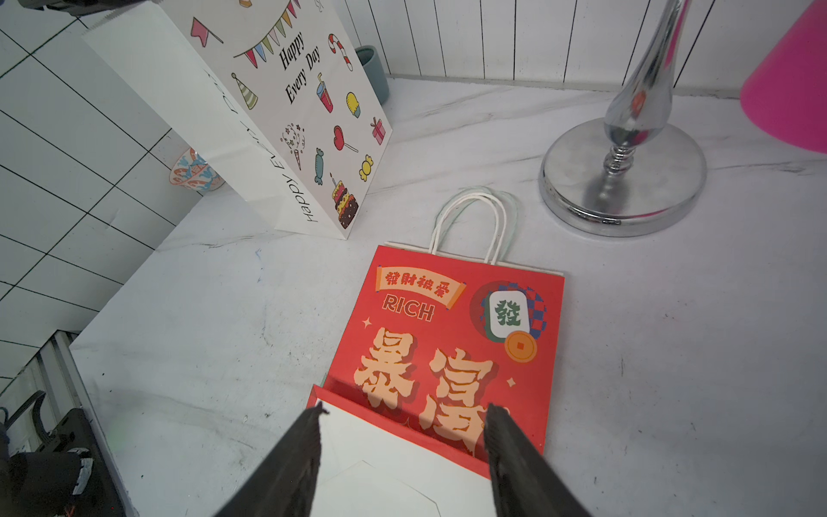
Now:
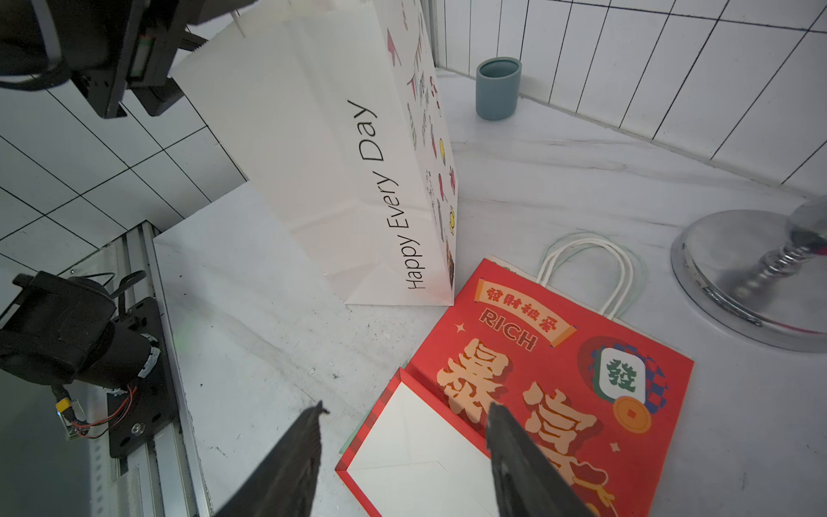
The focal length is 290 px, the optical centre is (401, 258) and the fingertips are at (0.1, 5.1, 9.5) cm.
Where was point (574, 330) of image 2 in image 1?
[464, 286]
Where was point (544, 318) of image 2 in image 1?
[438, 285]
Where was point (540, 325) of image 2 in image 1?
[435, 293]
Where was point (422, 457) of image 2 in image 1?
[351, 461]
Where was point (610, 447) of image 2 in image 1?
[507, 384]
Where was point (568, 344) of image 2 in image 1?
[461, 302]
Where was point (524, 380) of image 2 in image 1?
[428, 351]
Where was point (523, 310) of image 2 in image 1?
[418, 284]
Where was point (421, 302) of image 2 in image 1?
[332, 311]
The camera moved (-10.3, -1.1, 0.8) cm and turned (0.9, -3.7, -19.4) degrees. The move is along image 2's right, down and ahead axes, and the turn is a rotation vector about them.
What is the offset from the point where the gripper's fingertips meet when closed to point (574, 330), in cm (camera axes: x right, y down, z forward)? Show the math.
In image 1: (464, 286)
Lens distortion: small
With the camera's turn undone = (464, 286) rotated by (-0.9, 3.7, 19.4) degrees = (470, 314)
Shift in x = 470 - 574 = -104 px
Pixels from centre = 470 - 401 = 69 px
Depth = (focal length * move right - pixels from centre * move ahead) / shift = (290 * (-10.3) - 69 * 0.8) / (-104) = (-2987 - 55.2) / (-104) = -3042.2 / (-104) = 29.3 cm
Right of the camera ~ 17.5 cm
Down from the camera ~ 6.8 cm
From the fingertips = (right, down, depth) - fingertips = (17.5, 6.8, 29.3) - (0.1, 5.1, 9.5) = (17.4, 1.7, 19.8) cm
Between the fingers? no
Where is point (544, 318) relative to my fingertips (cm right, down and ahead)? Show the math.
In image 1: (438, 285)
Lens distortion: small
With the camera's turn undone = (438, 285) rotated by (-0.9, 3.7, 19.4) degrees = (445, 304)
Shift in x = 445 - 544 = -99 px
Pixels from centre = 445 - 401 = 44 px
Depth = (focal length * move right - pixels from centre * move ahead) / shift = (290 * (-10.3) - 44 * 0.8) / (-99) = (-2987 - 35.2) / (-99) = -3022.2 / (-99) = 30.5 cm
Right of the camera ~ 15.1 cm
Down from the camera ~ 5.9 cm
From the fingertips = (right, down, depth) - fingertips = (15.1, 5.9, 30.5) - (0.1, 5.1, 9.5) = (15.0, 0.8, 21.0) cm
Between the fingers? no
